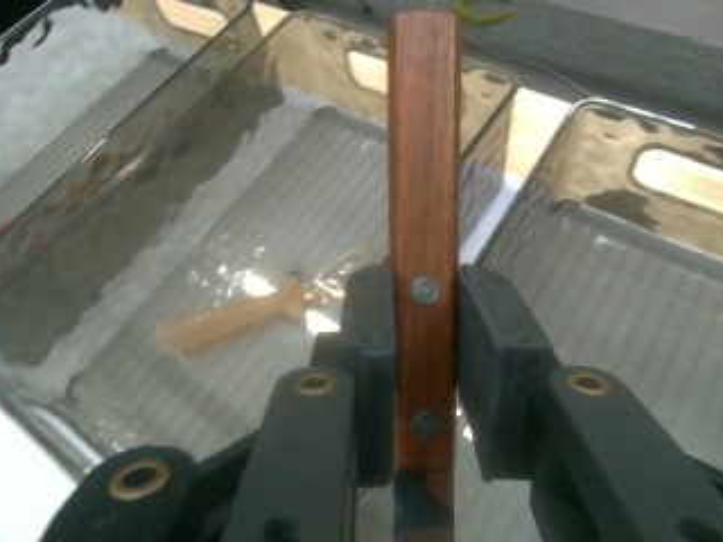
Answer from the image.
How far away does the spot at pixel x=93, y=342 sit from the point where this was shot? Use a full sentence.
Along the camera's viewing axis, the spot at pixel x=93, y=342 is 0.296 m out.
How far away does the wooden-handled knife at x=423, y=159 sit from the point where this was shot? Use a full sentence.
Along the camera's viewing axis, the wooden-handled knife at x=423, y=159 is 0.085 m out.
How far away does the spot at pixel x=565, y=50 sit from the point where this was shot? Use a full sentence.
Along the camera's viewing axis, the spot at pixel x=565, y=50 is 1.340 m out.
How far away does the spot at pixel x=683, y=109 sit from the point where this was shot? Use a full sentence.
Along the camera's viewing axis, the spot at pixel x=683, y=109 is 1.182 m out.
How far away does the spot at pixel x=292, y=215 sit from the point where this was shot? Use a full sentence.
Along the camera's viewing axis, the spot at pixel x=292, y=215 is 0.323 m out.
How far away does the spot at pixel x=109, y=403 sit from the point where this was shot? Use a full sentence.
Along the camera's viewing axis, the spot at pixel x=109, y=403 is 0.279 m out.
